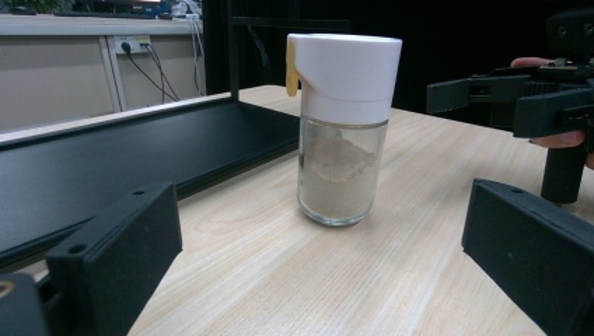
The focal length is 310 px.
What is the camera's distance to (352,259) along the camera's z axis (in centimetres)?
21.2

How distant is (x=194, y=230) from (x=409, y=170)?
243 millimetres

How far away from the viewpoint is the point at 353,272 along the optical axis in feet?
0.66

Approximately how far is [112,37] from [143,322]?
1534 millimetres

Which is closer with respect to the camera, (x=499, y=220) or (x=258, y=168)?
(x=499, y=220)

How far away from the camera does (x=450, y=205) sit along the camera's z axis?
28.4 centimetres

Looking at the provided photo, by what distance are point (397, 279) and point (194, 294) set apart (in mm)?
127

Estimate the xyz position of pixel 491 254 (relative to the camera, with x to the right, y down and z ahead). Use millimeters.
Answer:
(55, 24, 86)

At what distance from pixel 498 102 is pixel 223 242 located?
24.8cm

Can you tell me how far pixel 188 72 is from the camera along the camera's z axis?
1.64 m

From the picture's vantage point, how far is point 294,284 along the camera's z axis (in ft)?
0.62

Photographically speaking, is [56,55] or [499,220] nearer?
[499,220]

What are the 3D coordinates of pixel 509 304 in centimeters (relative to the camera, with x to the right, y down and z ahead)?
(12.9, 8.3, 18.4)

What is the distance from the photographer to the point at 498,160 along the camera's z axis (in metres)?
0.39

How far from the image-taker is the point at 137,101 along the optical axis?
1508mm

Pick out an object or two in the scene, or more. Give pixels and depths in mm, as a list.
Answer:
- white cap (349, 81): 189 mm

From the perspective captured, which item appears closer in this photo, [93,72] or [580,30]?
[580,30]

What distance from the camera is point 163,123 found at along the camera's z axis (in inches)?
17.23
